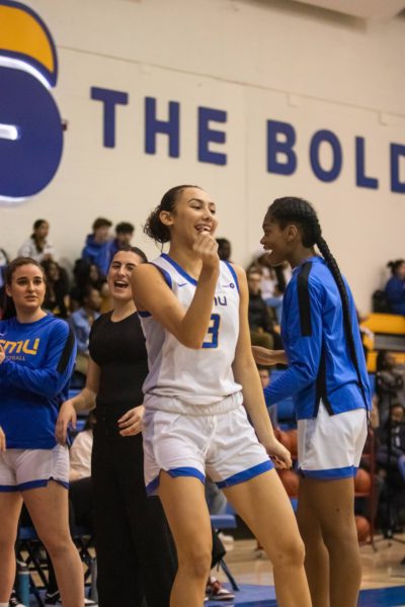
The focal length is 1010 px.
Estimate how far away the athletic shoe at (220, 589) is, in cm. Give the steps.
Edges: (205, 594), (233, 595)
Physical size across the line of sight ~ 18.8 cm
Apparent size = sqrt((233 - 205)**2 + (595 - 594)**2) = 28 px
Distance = focal length * physical size / apparent size = 1010 * 18.8 / 28 = 678.1 cm
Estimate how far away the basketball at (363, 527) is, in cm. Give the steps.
Edges: (360, 515), (365, 542)
Physical size across the line of sight ~ 28.9 cm
Apparent size = sqrt((365 - 360)**2 + (542 - 515)**2) = 27 px
Distance = focal length * physical size / apparent size = 1010 * 28.9 / 27 = 1081.1 cm
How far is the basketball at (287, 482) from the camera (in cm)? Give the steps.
Edges: (284, 469), (297, 498)
Physical size across the line of sight ~ 30.3 cm
Apparent size = sqrt((297 - 284)**2 + (498 - 469)**2) = 32 px
Distance = focal length * physical size / apparent size = 1010 * 30.3 / 32 = 956.3 cm
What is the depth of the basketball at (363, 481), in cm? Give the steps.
Edges: (362, 468), (362, 495)
Physical size across the line of sight ~ 29.4 cm
Apparent size = 495 - 468 = 27 px
Distance = focal length * physical size / apparent size = 1010 * 29.4 / 27 = 1099.8 cm
